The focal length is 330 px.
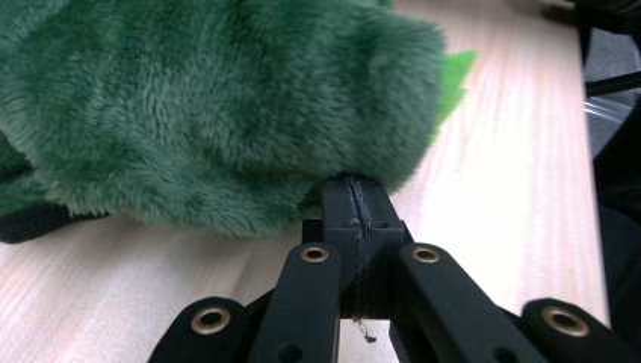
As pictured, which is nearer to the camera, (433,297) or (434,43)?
(433,297)

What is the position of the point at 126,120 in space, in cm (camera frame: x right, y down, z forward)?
(-6.2, -2.0, 10.4)

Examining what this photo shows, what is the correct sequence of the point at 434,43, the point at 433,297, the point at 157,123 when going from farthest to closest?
the point at 157,123, the point at 434,43, the point at 433,297

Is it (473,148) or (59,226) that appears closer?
(59,226)

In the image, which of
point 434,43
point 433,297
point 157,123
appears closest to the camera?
point 433,297

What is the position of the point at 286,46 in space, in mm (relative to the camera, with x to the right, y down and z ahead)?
(-10, -41, 100)

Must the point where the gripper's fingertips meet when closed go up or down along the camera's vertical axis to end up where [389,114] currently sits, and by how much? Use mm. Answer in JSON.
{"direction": "up", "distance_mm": 28}

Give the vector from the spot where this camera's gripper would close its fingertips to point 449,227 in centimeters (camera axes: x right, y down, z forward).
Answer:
(4.8, 1.3, 3.2)

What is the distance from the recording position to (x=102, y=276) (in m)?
0.119

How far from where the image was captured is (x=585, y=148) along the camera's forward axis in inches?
6.97

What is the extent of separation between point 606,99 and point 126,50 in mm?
1521

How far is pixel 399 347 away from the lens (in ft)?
0.236

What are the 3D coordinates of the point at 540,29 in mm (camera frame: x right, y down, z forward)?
(153, -106, 227)

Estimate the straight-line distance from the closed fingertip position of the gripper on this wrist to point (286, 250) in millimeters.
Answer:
35

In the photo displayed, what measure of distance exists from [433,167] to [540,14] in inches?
6.78

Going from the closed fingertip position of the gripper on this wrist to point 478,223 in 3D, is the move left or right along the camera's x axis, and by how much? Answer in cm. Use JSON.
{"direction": "right", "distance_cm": 6.2}

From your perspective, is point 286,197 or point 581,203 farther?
point 581,203

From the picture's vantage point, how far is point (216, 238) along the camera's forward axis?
0.428 ft

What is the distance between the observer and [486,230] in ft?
0.481

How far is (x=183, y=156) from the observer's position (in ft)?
0.356

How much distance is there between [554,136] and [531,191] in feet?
0.142

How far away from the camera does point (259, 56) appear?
102 millimetres

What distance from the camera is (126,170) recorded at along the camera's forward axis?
0.104m

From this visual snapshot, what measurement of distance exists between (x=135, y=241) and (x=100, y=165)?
0.118ft

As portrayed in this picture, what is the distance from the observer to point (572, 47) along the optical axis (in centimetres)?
22.1

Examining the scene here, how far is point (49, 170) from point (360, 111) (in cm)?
10.0

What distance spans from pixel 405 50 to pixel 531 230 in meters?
0.114
